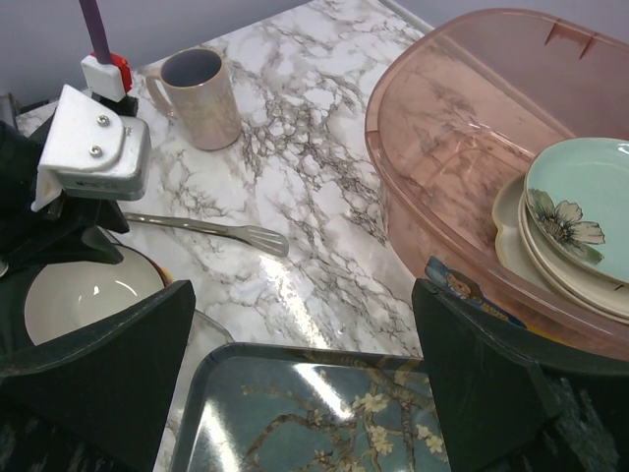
<question>point (x=35, y=369) or point (x=154, y=322) nearer to camera</question>
<answer>Point (x=35, y=369).</answer>
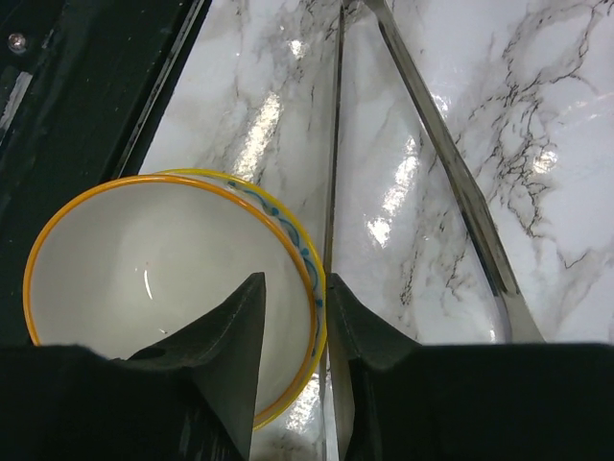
<question>point (x=221, y=441) or point (x=363, y=17) nearer to camera</question>
<answer>Point (x=221, y=441).</answer>
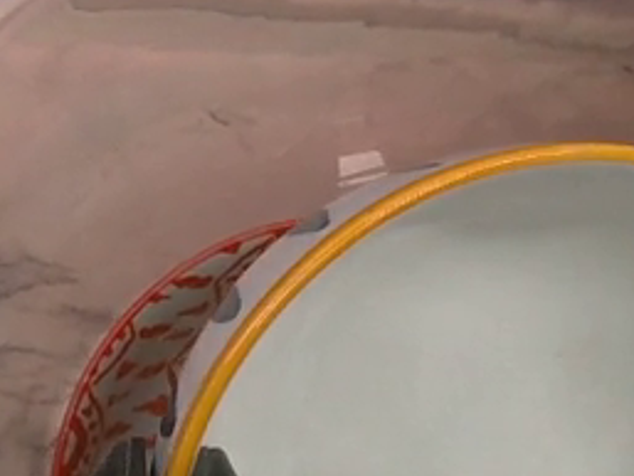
<question>point (x=94, y=205) or point (x=314, y=348) nearer to camera</question>
<answer>Point (x=314, y=348).</answer>
